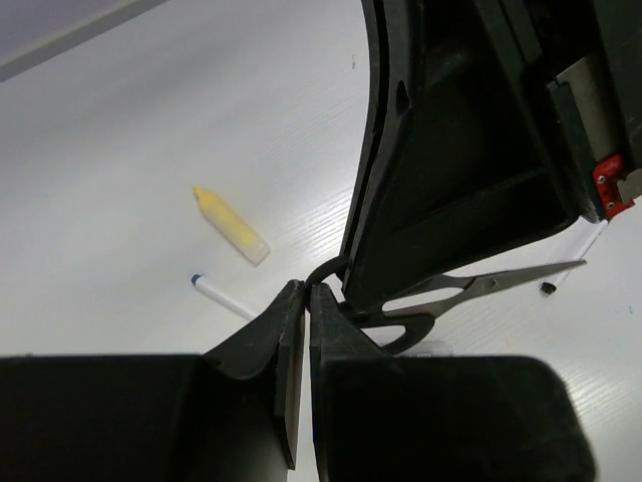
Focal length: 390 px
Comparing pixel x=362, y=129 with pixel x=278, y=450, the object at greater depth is pixel x=362, y=129.
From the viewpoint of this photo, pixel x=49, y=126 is 42.7 centimetres away.
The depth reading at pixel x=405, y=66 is 9.6 centimetres.
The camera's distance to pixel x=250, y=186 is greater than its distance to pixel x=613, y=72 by 31.7 centimetres.
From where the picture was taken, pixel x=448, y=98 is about 10.4 centimetres away.
